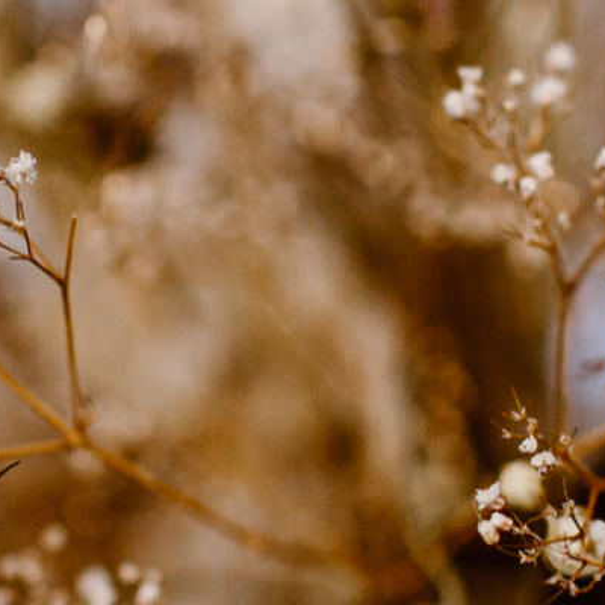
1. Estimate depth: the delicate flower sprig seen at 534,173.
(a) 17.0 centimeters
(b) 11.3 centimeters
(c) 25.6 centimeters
(b) 11.3 centimeters
